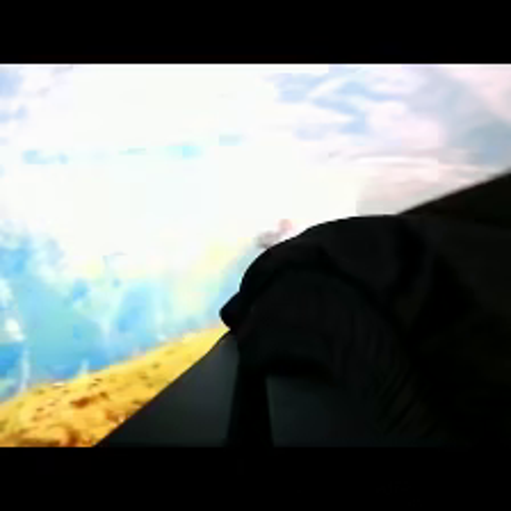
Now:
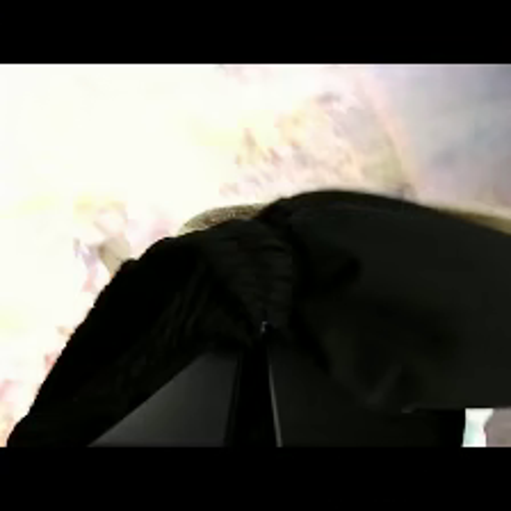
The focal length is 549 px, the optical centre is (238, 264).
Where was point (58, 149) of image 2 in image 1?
[146, 105]
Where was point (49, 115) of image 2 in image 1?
[136, 86]
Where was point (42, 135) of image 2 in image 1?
[134, 99]
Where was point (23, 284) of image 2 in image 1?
[142, 188]
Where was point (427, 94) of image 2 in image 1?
out of view
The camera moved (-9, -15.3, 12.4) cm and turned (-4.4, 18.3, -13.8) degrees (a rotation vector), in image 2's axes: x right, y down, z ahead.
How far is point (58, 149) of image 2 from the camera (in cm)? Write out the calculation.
In image 1: (146, 105)
Lens distortion: small
Without the rotation = (146, 105) rotated by (4.4, -18.3, 13.8) degrees = (-1, -4)
Disparity in y = -4 - 149 = -153 px
Pixels from centre = -4 - 264 = -268 px
Depth = (focal length · move down - pixels from centre · move ahead) / disparity = (549 · (-15.3) - (-268) · 12.4) / (-153) = (-8399.7 - (-3323.2)) / (-153) = -5076.5 / (-153) = 33.2 cm
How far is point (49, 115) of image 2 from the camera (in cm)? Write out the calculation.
In image 1: (136, 86)
Lens distortion: small
Without the rotation = (136, 86) rotated by (4.4, -18.3, 13.8) degrees = (-8, -29)
Disparity in y = -29 - 115 = -144 px
Pixels from centre = -29 - 264 = -293 px
Depth = (focal length · move down - pixels from centre · move ahead) / disparity = (549 · (-15.3) - (-293) · 12.4) / (-144) = (-8399.7 - (-3633.2)) / (-144) = -4766.5 / (-144) = 33.1 cm
